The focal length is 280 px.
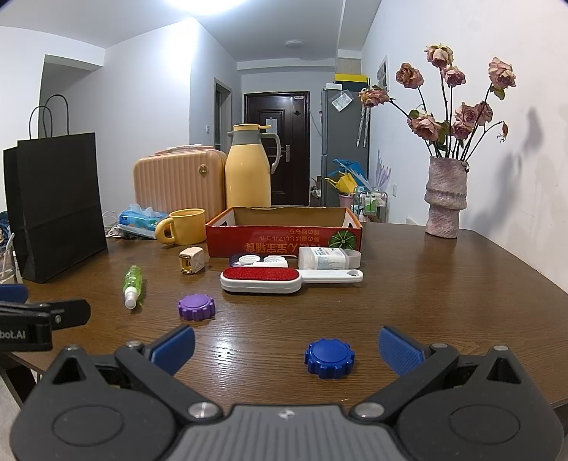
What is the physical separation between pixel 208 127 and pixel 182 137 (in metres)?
0.627

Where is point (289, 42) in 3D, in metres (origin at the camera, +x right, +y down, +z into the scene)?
(0.067, -2.836, 3.552)

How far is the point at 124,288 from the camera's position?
0.412 metres

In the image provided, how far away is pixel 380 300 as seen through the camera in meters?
0.415

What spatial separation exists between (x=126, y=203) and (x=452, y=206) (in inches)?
136.74

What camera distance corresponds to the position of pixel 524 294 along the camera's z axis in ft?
1.301

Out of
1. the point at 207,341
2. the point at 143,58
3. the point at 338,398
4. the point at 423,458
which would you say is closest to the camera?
the point at 423,458

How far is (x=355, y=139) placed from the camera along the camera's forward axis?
10.361ft

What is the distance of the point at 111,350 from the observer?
286mm

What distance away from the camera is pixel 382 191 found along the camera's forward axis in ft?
8.236

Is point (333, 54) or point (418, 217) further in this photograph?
point (333, 54)

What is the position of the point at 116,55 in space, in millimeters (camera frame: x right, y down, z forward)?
(-2164, -2367, 2682)

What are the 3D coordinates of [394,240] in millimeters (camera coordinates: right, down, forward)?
(295, 24, 716)

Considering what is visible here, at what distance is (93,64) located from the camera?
258.8cm

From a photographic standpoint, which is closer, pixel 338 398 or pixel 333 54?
pixel 338 398

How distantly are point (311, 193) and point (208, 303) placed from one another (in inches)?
158.45

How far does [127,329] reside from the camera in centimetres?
33.3

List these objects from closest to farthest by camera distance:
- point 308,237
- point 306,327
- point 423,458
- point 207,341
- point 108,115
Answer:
point 423,458, point 207,341, point 306,327, point 308,237, point 108,115

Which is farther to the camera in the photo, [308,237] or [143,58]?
[143,58]

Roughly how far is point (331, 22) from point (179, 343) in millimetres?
3868

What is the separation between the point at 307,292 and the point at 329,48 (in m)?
4.459

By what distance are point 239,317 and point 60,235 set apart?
0.508m

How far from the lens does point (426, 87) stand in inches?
51.42
